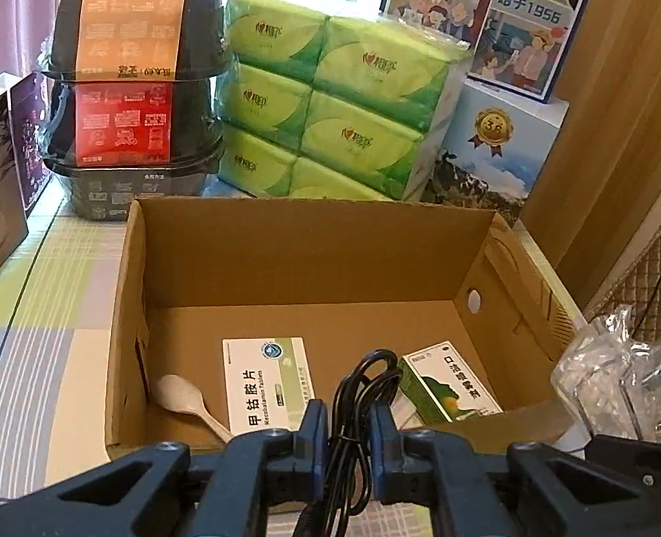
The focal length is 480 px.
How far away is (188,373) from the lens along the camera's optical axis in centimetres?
40.1

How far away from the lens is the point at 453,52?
1.354 ft

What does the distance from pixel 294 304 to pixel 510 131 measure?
12.38 inches

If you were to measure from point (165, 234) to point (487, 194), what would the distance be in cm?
38.7

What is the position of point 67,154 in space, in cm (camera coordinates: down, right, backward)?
(-12.1, -27.5, -44.2)

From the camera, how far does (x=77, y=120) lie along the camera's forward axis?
0.422 meters

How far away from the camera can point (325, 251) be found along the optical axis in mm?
441

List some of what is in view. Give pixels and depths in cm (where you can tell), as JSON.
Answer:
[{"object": "open brown cardboard box", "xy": [295, 265], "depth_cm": 44.6}, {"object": "cream plastic spoon", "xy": [188, 396], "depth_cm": 36.0}, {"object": "coiled black cable", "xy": [353, 419]}, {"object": "green medicine carton", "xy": [448, 391], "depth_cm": 40.4}, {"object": "white medicine carton", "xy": [267, 384], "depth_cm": 38.3}]

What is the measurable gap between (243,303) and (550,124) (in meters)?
0.388

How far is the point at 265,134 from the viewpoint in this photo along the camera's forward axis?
1.790 feet

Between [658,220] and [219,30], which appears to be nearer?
[219,30]

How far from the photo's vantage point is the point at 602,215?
0.886 meters

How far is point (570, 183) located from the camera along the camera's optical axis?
803 mm

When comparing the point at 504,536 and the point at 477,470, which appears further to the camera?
the point at 477,470

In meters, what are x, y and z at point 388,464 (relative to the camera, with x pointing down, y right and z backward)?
(0.042, 0.012, -0.097)

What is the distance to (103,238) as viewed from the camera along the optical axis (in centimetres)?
50.3

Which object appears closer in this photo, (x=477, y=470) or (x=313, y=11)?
(x=477, y=470)

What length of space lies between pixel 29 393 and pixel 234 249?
0.738 feet
